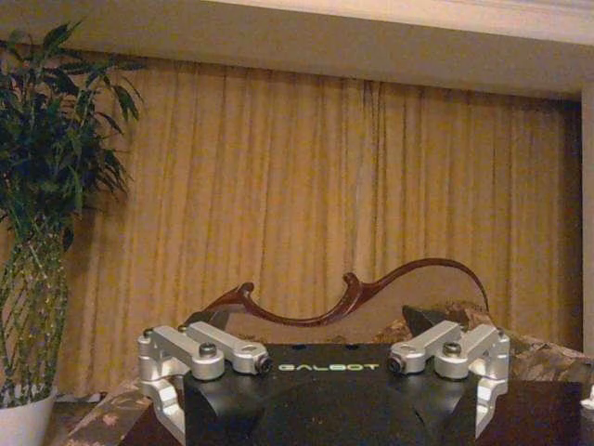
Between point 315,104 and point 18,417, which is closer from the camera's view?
point 18,417

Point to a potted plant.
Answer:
[42,214]

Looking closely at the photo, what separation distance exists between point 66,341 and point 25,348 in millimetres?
575

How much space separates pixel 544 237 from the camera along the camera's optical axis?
273.2 cm

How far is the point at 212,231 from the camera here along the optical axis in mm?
2485

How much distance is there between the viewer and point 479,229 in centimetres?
268.6

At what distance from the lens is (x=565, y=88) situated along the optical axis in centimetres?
253.6

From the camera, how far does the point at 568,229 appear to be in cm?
274.5

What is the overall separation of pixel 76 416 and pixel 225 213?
151.3cm

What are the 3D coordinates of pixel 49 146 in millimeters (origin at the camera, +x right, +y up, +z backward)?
(-1163, 378, -1693)

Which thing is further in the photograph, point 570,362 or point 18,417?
point 18,417

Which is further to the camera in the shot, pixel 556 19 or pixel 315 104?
pixel 315 104

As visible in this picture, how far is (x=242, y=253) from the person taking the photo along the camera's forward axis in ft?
8.191

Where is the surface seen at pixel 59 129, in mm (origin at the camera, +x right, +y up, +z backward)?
(-1131, 462, -1718)

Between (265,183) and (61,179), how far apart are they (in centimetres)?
120.8

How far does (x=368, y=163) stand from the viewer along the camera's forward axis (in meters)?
2.621

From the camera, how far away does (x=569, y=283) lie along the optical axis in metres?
2.716

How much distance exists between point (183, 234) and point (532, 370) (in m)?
2.050

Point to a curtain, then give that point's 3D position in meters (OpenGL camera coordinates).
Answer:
(353, 204), at (0.384, 0.157, -2.578)
